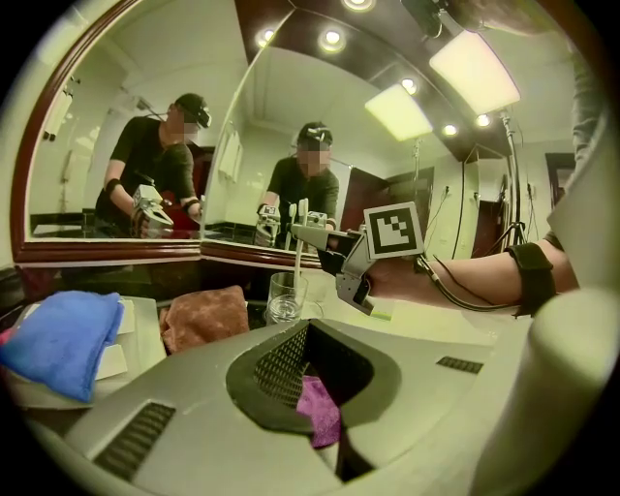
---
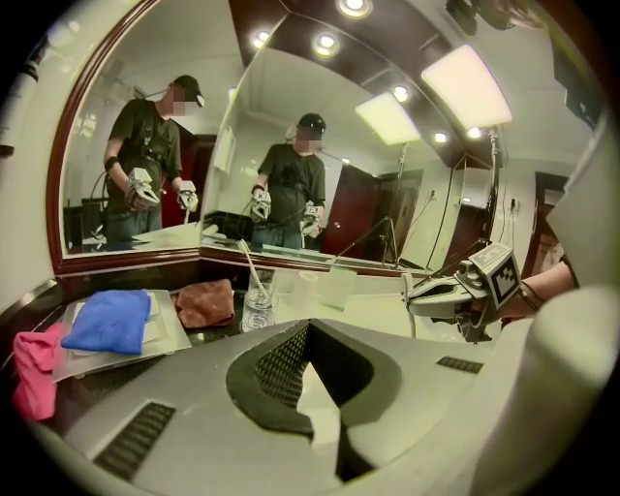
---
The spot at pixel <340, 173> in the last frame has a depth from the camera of 1.9 metres.
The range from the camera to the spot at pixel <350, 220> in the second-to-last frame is 2.0 metres.
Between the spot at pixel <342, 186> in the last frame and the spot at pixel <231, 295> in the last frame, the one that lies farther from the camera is the spot at pixel <342, 186> in the last frame.
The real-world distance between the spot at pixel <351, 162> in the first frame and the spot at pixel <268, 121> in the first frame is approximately 1.3 metres.
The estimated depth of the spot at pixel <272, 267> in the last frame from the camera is 0.5 metres.
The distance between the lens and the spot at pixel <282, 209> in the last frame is 1.0 metres.
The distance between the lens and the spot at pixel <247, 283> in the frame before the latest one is 0.3 metres.
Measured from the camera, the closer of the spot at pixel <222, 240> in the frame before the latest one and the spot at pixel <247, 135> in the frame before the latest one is the spot at pixel <222, 240> in the frame before the latest one.
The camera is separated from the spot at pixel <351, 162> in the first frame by 1.9 metres.
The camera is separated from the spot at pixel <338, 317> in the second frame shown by 0.4 metres.
